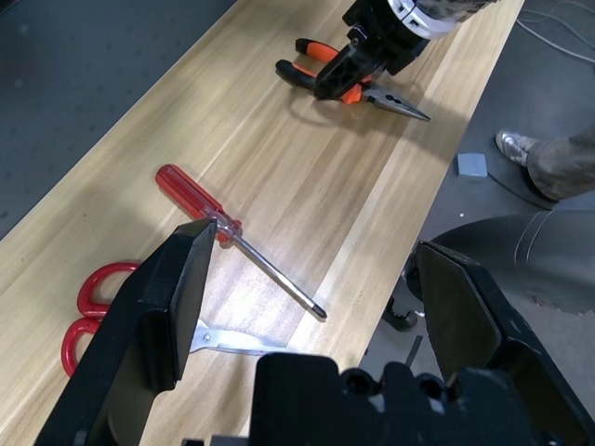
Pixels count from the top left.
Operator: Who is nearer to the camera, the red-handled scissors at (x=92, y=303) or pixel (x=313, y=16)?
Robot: the red-handled scissors at (x=92, y=303)
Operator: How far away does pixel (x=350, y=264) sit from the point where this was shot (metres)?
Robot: 0.293 metres
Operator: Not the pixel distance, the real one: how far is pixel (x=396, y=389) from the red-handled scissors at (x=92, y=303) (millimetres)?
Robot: 286 millimetres
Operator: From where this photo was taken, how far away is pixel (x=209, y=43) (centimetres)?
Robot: 39.1 centimetres
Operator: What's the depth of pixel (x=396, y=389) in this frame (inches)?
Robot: 2.4 inches
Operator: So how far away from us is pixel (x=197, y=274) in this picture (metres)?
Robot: 0.105 metres
